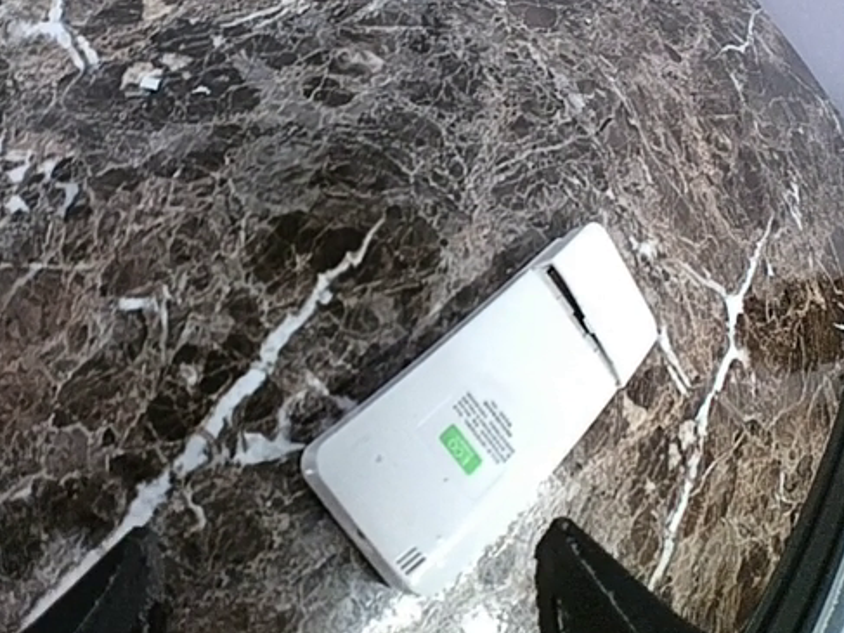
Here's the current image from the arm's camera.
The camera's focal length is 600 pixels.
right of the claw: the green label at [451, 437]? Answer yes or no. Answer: yes
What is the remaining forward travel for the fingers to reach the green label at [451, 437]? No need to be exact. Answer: 6 centimetres
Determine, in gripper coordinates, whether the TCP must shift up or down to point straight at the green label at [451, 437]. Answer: down
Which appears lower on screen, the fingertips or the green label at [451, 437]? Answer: the fingertips
